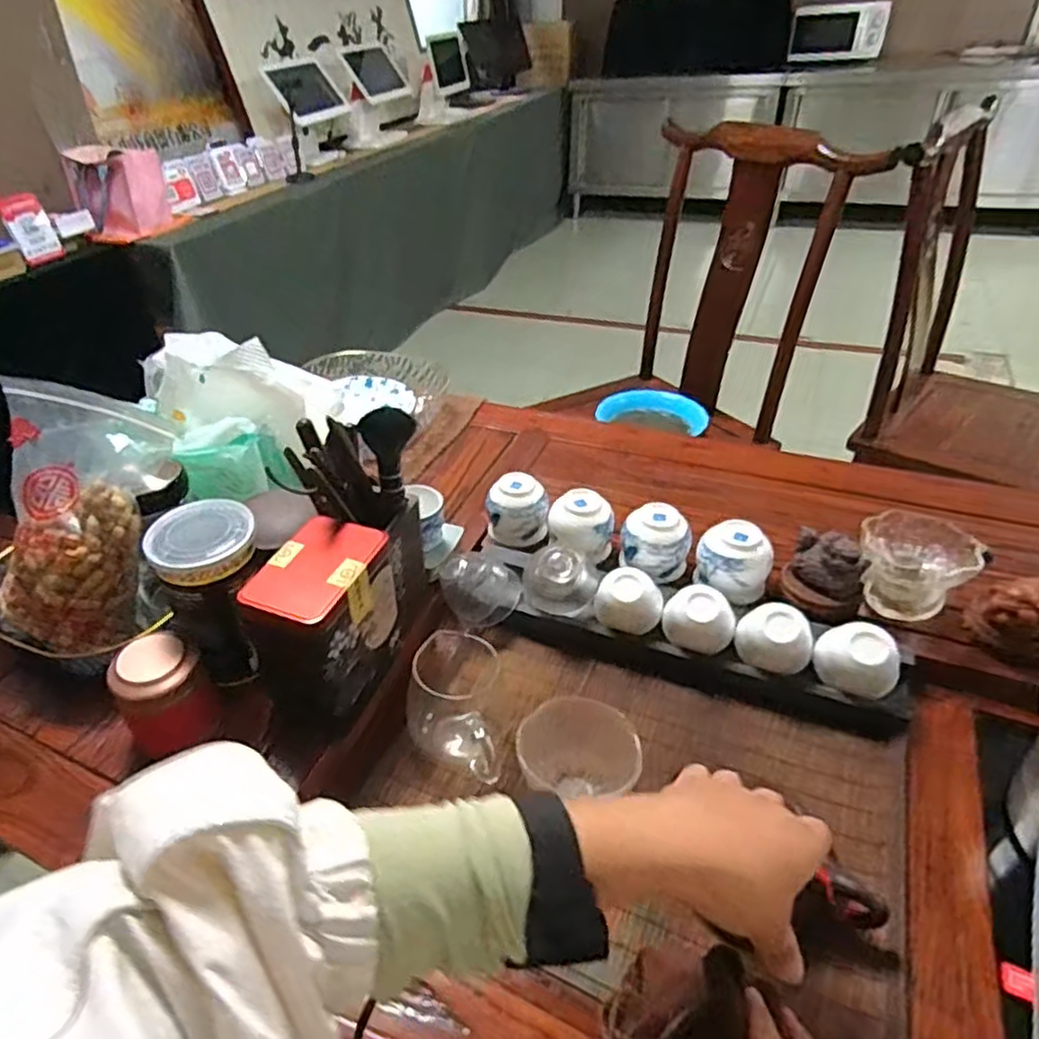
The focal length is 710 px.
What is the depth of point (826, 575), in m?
0.628
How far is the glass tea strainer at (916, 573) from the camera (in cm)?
65.2
